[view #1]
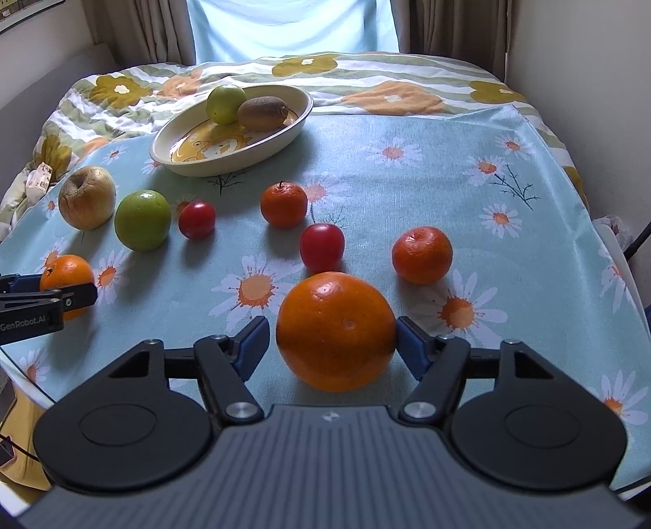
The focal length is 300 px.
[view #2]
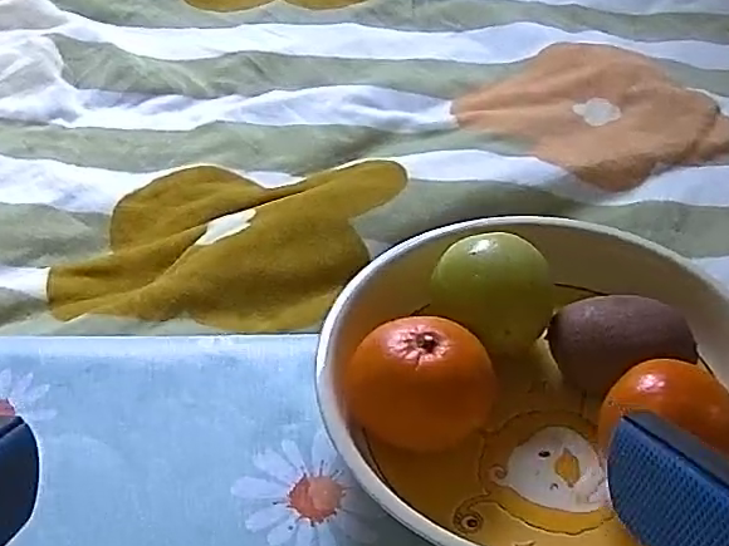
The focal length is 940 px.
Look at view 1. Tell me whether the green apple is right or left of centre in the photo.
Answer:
left
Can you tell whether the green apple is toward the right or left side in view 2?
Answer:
right
